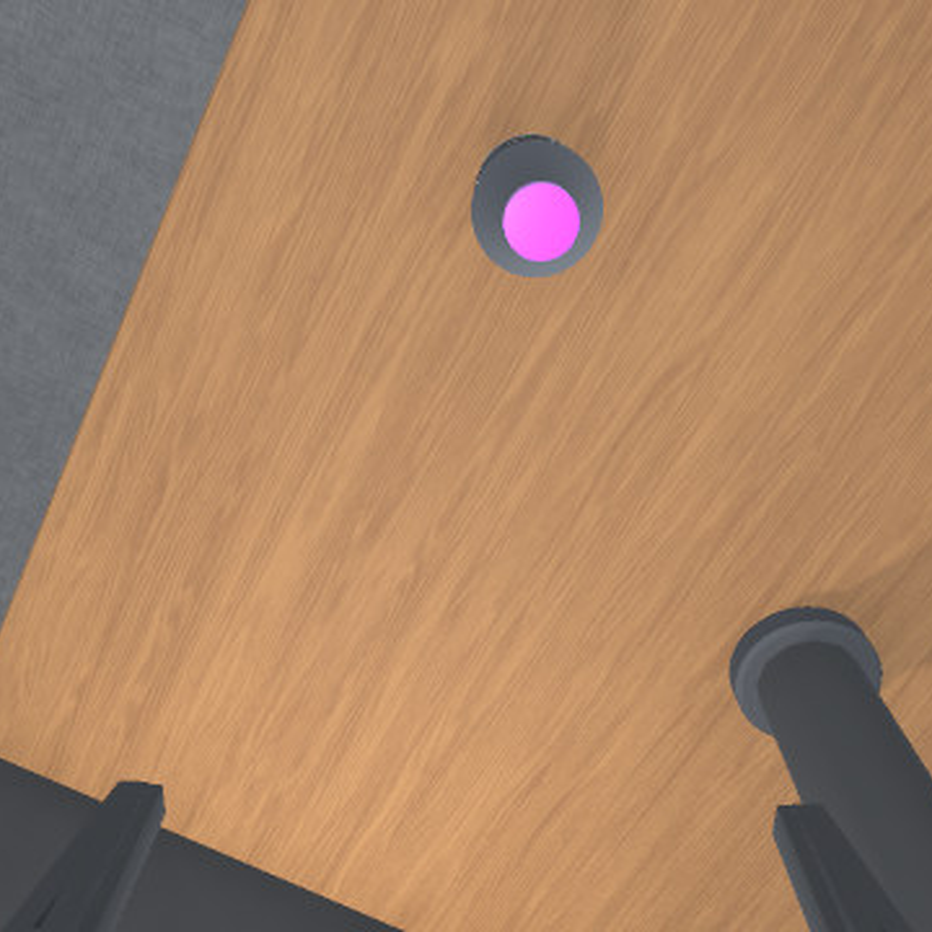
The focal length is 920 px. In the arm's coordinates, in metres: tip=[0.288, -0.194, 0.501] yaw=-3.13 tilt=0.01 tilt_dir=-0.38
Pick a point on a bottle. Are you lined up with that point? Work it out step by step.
Bottle: at (537, 205)
Where the gripper would land: (487, 283)
Error right in the image ≈ 0.020 m
Error up in the image ≈ 0.056 m
Image right, in the arm's axes = (cos(yaw), sin(yaw)) = (cos(-3.13), sin(-3.13)) = (-1.000, -0.012)
Image up, in the arm's axes = (-sin(yaw), cos(yaw)) = (0.012, -1.000)
Move = error right * image right + error up * image up = 0.020 * (-1.000, -0.012) + 0.056 * (0.012, -1.000) = (-0.019, -0.056) m
Target = tip + move = (0.288, -0.194) + (-0.019, -0.056) = (0.269, -0.250) m
Distance to move = sqrt((-0.019)^2 + (-0.056)^2) = 0.059 m
Lined up (within 0.02 m)? 0.059 >= 0.02, so no
